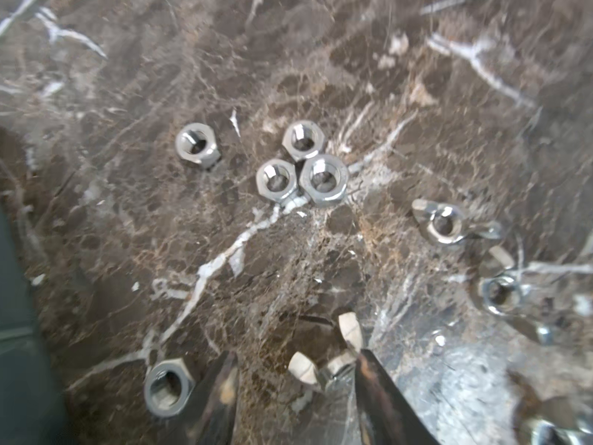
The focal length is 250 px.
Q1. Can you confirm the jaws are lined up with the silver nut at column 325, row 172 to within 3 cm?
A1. No.

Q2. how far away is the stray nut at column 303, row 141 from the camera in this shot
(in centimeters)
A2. 14.3 cm.

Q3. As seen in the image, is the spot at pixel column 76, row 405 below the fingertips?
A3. Yes.

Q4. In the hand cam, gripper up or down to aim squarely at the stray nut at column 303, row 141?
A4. Up.

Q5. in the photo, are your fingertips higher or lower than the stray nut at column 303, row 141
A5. Lower.

